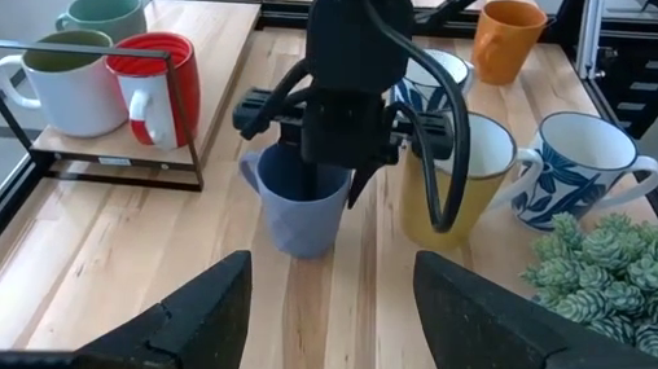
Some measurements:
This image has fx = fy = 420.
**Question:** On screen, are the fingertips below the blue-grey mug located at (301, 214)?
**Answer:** Yes.

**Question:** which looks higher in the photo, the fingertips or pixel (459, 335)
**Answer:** The fingertips are higher in the photo.

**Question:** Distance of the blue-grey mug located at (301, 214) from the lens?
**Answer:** Roughly 0.371 m.

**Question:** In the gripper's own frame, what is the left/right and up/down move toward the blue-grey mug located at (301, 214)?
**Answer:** Aligning the claw with the blue-grey mug located at (301, 214) in the gripper frame takes 0.011 m left and 0.085 m down.

